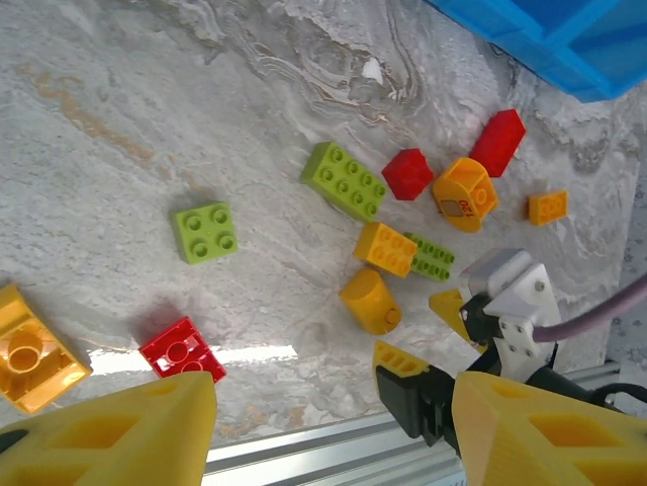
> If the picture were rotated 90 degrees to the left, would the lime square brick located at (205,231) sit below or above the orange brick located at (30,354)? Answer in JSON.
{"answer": "above"}
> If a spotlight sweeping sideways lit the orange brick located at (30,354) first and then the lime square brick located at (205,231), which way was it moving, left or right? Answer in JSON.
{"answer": "right"}
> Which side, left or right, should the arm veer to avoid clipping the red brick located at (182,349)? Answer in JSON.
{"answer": "right"}
